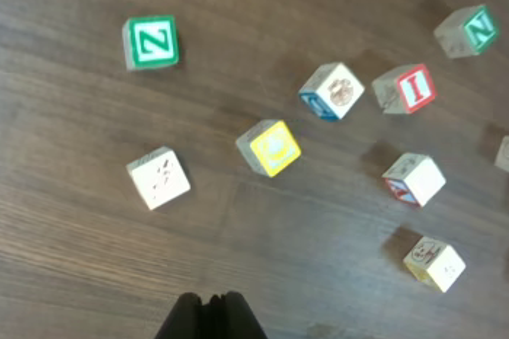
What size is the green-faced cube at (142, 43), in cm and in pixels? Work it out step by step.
Actual size ≈ 3.3 cm
Opposite edges: (124, 45), (176, 40)
Apparent size = sqrt((176 - 124)^2 + (45 - 40)^2) = 52 px
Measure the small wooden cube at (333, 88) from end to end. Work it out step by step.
Actual size ≈ 4.0 cm
Opposite edges: (312, 110), (351, 71)
Apparent size = sqrt((351 - 312)^2 + (110 - 71)^2) = 55 px
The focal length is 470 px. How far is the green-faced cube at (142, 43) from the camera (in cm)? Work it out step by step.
Depth = focal length * actual size / apparent size = 470 * 3.3 / 52 = 29.8 cm
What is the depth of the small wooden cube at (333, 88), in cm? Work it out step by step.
Depth = focal length * actual size / apparent size = 470 * 4.0 / 55 = 34.2 cm
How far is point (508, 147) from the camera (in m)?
0.42
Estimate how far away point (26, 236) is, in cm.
31.4
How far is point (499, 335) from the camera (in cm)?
44.8
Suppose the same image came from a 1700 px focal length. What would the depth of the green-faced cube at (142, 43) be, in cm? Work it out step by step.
Depth = focal length * actual size / apparent size = 1700 * 3.3 / 52 = 107.9 cm
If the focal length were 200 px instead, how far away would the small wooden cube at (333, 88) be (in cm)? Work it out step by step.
Depth = focal length * actual size / apparent size = 200 * 4.0 / 55 = 14.5 cm
